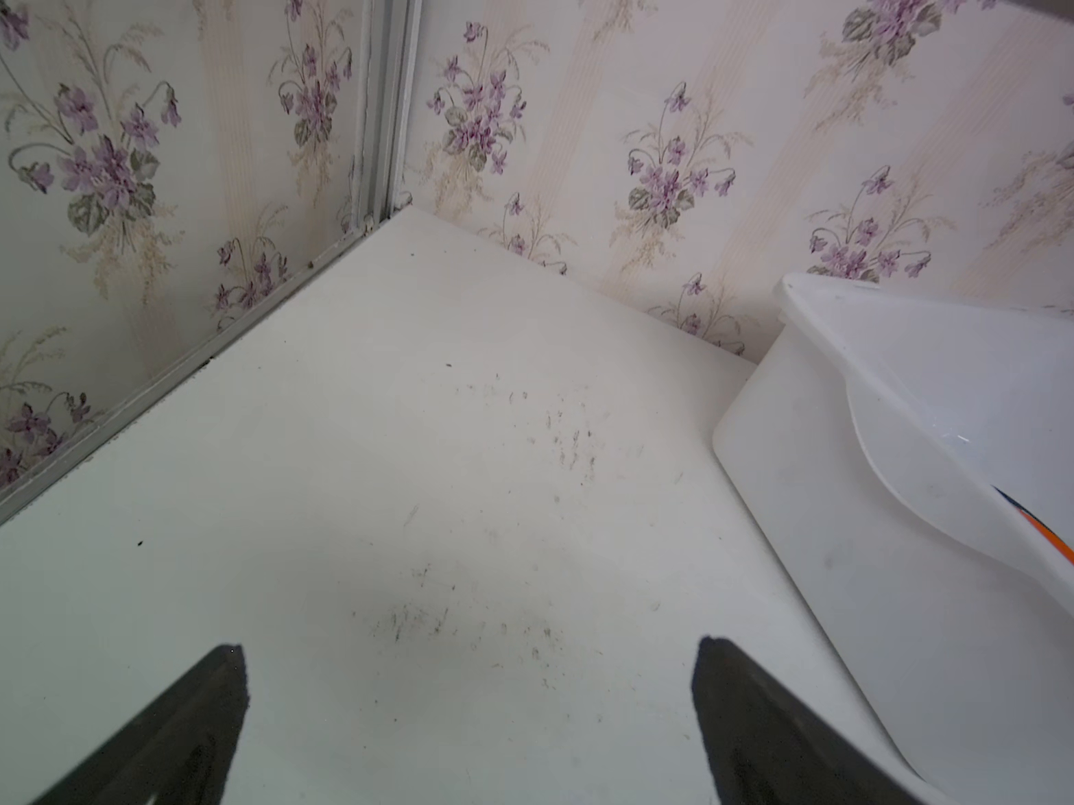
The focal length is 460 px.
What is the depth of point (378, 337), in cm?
41.3
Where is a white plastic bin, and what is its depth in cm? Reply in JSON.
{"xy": [905, 404], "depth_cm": 26.0}
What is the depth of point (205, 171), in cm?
36.1
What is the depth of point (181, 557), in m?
0.257
